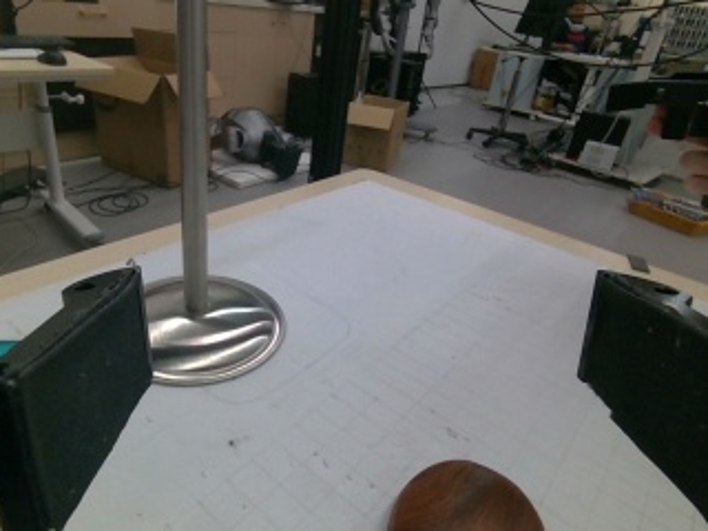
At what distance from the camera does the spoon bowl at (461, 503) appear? 26.5 cm
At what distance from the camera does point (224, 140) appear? 252.6 cm
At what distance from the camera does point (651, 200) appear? 278.7 cm
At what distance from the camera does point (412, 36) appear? 421.6 cm
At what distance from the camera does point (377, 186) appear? 75.0 cm
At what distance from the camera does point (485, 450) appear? 32.1 cm
